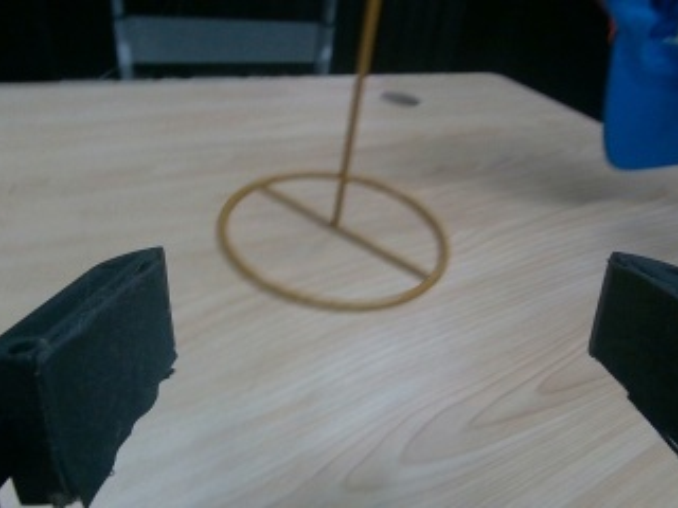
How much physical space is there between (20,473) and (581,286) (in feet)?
1.068

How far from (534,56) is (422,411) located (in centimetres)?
150.5

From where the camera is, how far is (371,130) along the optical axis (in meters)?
0.479

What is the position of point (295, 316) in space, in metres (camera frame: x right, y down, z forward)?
(-0.024, 0.034, 0.251)

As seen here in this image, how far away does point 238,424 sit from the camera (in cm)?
19.6

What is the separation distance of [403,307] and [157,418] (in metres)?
0.142

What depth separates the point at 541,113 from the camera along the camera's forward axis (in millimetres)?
609

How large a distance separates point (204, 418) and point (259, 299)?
7.7cm

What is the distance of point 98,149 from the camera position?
36.5 cm

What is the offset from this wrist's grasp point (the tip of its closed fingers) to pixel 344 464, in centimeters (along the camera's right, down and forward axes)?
(-0.8, 8.0, 7.6)

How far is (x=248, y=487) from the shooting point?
176 mm

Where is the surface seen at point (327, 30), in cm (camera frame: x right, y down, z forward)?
(-4.5, -86.8, 177.4)

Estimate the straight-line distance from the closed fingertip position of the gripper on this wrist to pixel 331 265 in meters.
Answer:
0.178

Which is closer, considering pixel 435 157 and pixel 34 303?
pixel 34 303

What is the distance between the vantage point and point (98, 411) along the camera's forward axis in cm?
6.8

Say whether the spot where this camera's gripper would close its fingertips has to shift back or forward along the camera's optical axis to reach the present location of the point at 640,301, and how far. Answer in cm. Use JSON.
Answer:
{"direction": "back", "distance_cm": 3.1}

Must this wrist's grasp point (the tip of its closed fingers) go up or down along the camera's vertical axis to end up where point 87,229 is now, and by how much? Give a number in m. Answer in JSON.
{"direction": "up", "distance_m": 0.022}

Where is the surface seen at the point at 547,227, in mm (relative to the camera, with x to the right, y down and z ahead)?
(169, -21, 371)

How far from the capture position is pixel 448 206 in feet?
1.227

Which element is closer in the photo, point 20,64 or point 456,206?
point 456,206

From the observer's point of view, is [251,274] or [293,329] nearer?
[293,329]

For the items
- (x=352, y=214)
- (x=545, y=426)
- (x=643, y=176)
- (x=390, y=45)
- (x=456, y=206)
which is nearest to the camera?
(x=545, y=426)

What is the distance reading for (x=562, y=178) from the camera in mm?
451

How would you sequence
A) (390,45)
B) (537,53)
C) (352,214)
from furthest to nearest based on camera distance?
(390,45) → (537,53) → (352,214)

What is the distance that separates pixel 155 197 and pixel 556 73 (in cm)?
145.5

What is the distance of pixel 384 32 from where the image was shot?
234.0cm

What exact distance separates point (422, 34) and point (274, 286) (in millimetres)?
2523
